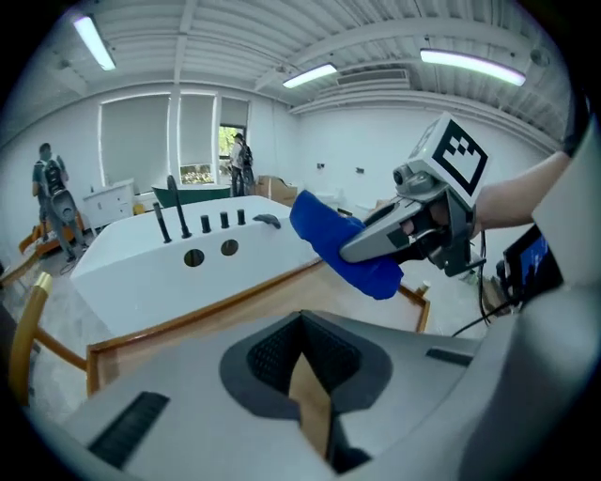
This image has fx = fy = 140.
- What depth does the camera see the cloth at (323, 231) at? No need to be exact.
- Approx. 17 cm.
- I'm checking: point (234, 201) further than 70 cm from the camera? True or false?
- True.
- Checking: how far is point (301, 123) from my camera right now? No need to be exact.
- Approx. 346 cm.
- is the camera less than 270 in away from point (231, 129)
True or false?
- True.
